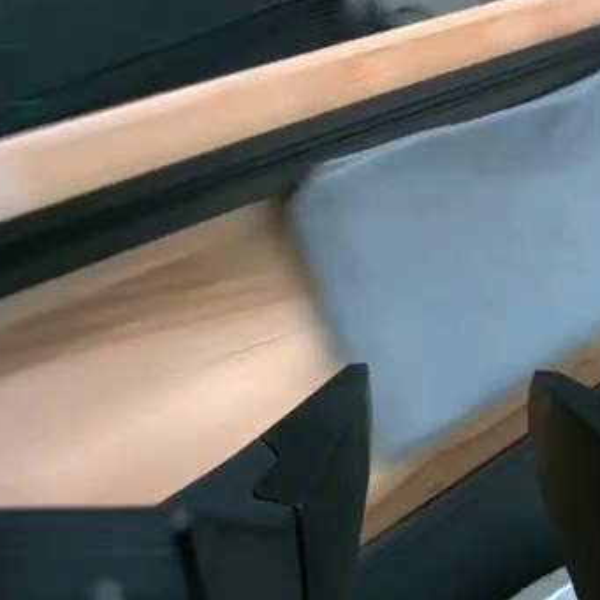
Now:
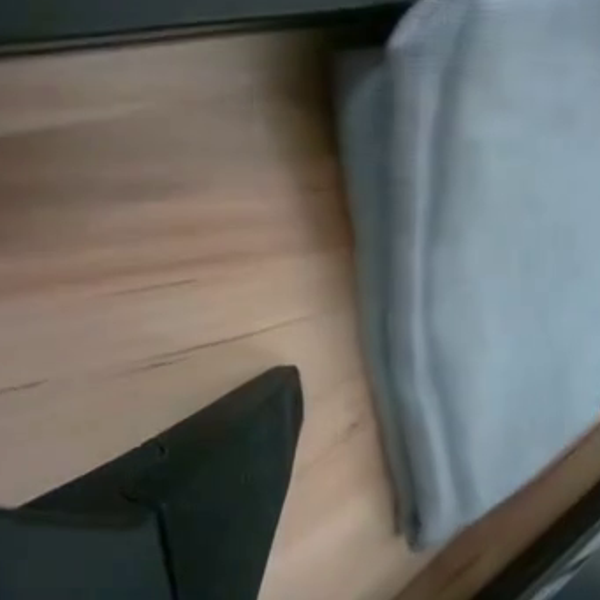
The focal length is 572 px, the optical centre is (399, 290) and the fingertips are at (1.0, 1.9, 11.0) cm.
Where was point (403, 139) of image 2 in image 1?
[311, 246]
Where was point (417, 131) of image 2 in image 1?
[317, 241]
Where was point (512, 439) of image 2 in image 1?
[441, 391]
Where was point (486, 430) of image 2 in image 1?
[416, 389]
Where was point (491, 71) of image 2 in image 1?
[353, 205]
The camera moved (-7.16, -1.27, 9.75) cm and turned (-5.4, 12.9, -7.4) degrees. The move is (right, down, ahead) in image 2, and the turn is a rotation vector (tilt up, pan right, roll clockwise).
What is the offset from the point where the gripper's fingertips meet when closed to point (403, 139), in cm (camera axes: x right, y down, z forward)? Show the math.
In image 1: (311, 246)
Lens distortion: small
Corrected for the turn = (311, 246) rotated by (5.4, -12.9, 7.4) degrees = (181, 166)
Shift in x = 181 - 403 = -222 px
Pixels from centre = 181 - 399 = -218 px
Depth = (focal length × move right - pixels from centre × move ahead) / shift = (572 × (-7.16) - (-218) × 9.75) / (-222) = (-4095.52 - (-2125.5)) / (-222) = -1970.02 / (-222) = 8.9 cm
Right of the camera = (x - centre x) × depth / focal length = (403 - 399) × 8.9 / 572 = 0.1 cm
Down from the camera = (y - centre y) × depth / focal length = (139 - 290) × 8.9 / 572 = -2.3 cm
Offset = (right, down, depth) - fingertips = (0.1, -2.3, 8.9) - (1.0, 1.9, 11.0) = (-0.9, -4.2, -2.1) cm
Between the fingers? no
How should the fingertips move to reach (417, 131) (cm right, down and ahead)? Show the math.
In image 1: (317, 241)
Lens distortion: small
Corrected for the turn = (317, 241) rotated by (5.4, -12.9, 7.4) degrees = (188, 162)
Shift in x = 188 - 417 = -229 px
Pixels from centre = 188 - 399 = -211 px
Depth = (focal length × move right - pixels from centre × move ahead) / shift = (572 × (-7.16) - (-211) × 9.75) / (-229) = (-4095.52 - (-2057.25)) / (-229) = -2038.27 / (-229) = 8.9 cm
Right of the camera = (x - centre x) × depth / focal length = (417 - 399) × 8.9 / 572 = 0.3 cm
Down from the camera = (y - centre y) × depth / focal length = (131 - 290) × 8.9 / 572 = -2.5 cm
Offset = (right, down, depth) - fingertips = (0.3, -2.5, 8.9) - (1.0, 1.9, 11.0) = (-0.7, -4.4, -2.1) cm
Between the fingers? no
